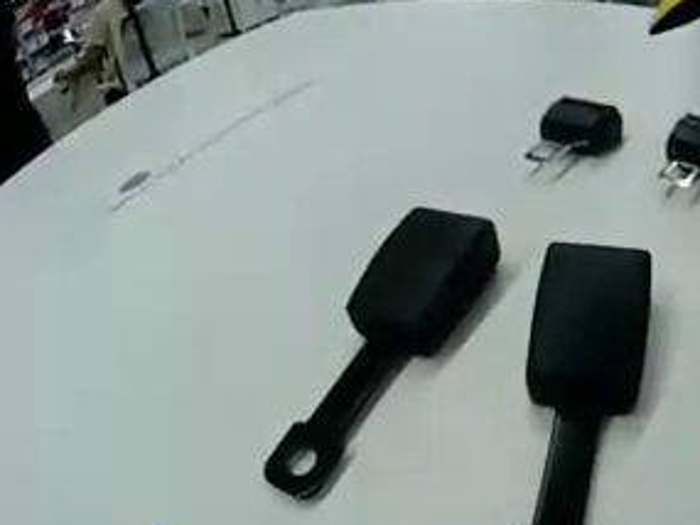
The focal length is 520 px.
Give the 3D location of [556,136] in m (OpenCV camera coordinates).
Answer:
(0.142, -0.092, 0.340)

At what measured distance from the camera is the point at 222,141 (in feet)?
1.740

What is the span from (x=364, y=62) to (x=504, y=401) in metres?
0.515

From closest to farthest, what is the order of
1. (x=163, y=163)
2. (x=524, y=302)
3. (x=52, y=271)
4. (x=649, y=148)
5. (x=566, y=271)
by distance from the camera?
(x=566, y=271) < (x=524, y=302) < (x=649, y=148) < (x=52, y=271) < (x=163, y=163)

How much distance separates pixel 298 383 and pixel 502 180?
0.624ft

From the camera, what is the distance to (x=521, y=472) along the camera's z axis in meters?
0.182

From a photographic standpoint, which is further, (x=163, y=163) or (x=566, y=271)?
(x=163, y=163)

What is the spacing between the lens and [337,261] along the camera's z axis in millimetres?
316

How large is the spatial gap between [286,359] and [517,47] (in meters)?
0.464

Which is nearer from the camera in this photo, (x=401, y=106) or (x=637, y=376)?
(x=637, y=376)

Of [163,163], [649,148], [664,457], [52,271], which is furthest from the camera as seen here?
[163,163]

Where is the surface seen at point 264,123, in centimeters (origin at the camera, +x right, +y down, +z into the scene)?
(-9.4, -14.6, 53.6)

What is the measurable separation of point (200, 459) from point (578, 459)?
6.72 inches

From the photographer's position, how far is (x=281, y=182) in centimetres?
41.6

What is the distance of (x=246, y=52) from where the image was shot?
849mm

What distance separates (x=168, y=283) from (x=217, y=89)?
44.5 centimetres

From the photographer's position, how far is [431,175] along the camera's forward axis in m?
0.361

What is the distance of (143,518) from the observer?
0.702 ft

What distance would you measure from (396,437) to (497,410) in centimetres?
4.4

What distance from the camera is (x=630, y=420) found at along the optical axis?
182 millimetres

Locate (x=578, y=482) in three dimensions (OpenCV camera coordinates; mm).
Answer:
(81, 80, 165)

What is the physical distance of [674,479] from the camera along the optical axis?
0.512 ft
